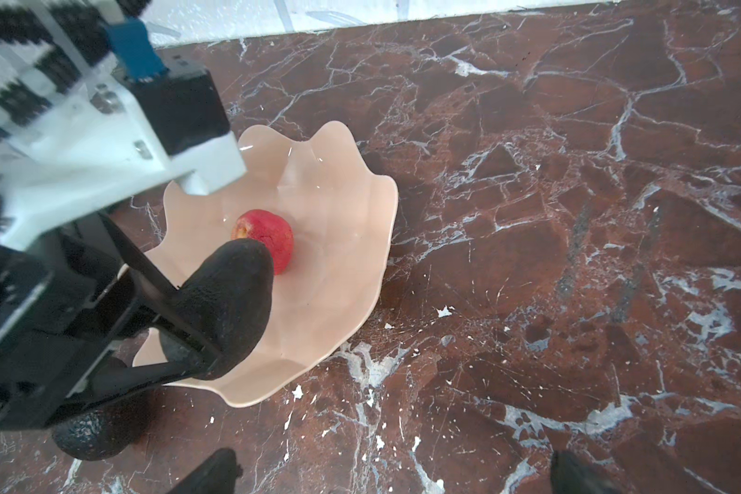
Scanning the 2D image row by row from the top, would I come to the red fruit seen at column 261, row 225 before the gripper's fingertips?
Yes

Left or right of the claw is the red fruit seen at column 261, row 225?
Left

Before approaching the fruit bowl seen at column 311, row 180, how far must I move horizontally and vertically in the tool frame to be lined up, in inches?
Left 3.0 in / up 1.1 in

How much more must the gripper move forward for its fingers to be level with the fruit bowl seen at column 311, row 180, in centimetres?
27.9 cm

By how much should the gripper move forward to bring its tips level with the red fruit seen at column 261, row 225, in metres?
0.215 m

